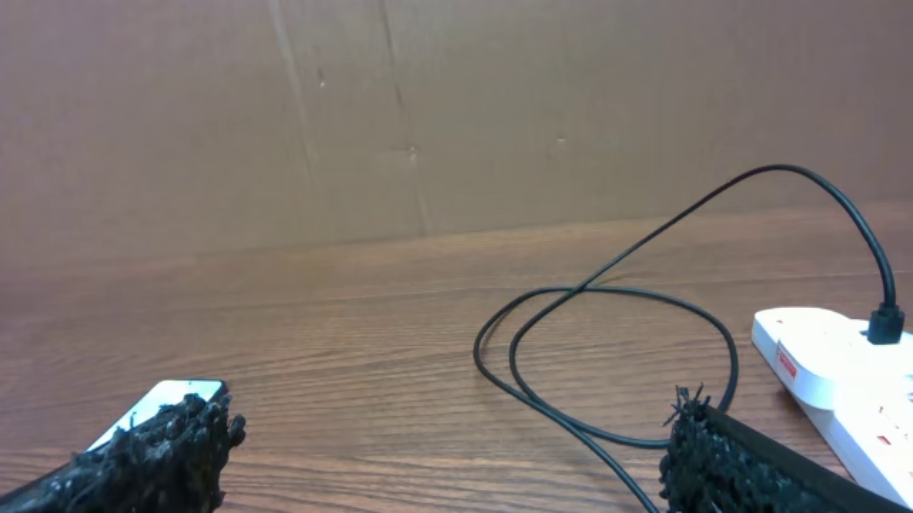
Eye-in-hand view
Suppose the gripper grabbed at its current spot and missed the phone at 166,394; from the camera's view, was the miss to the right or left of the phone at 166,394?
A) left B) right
B)
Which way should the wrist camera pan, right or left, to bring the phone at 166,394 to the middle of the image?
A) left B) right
A)
